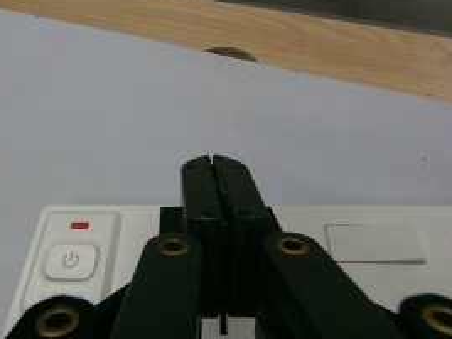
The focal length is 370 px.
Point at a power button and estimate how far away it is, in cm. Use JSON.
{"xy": [69, 265], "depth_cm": 12.5}
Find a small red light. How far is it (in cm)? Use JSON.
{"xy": [80, 225], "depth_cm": 13.4}
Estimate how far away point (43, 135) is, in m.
0.20
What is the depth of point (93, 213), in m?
0.14
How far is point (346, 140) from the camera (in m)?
0.18
